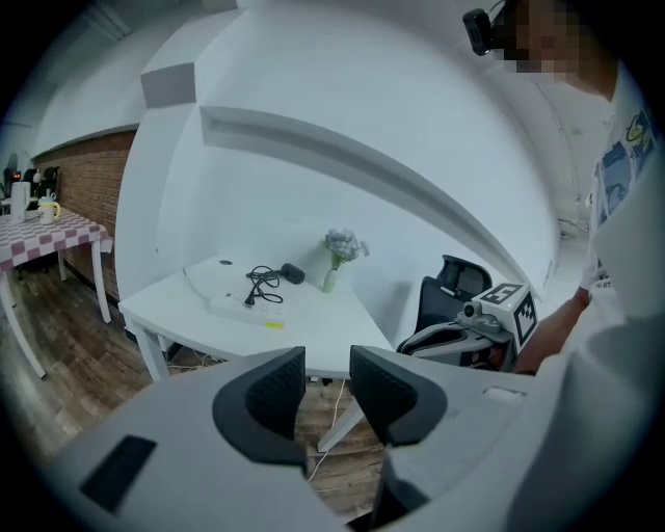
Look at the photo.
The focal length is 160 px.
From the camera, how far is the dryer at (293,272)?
Approximately 76.2 centimeters.
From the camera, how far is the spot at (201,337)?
Approximately 27.7 centimeters.
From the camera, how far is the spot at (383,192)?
Approximately 86.2 centimeters.
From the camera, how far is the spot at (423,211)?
Approximately 93.2 centimeters.
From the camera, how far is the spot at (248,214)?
Approximately 76.4 centimeters.
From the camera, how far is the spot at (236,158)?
Approximately 67.8 centimeters.
